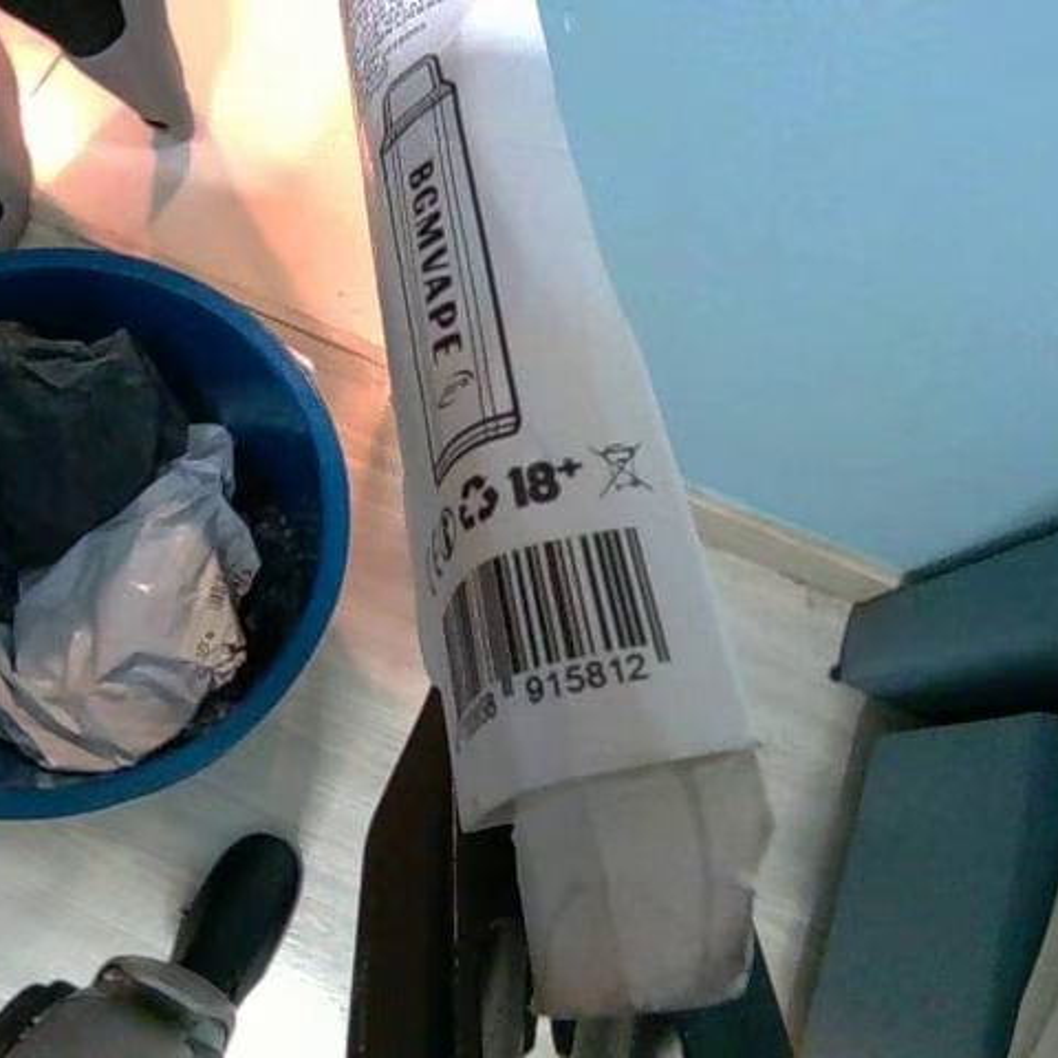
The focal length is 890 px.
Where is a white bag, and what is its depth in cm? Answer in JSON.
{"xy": [124, 638], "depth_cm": 53.7}
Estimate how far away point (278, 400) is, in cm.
51.1
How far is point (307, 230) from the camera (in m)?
0.845
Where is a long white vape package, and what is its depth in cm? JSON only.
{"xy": [576, 651], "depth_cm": 6.2}
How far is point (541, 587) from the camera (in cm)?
6.4
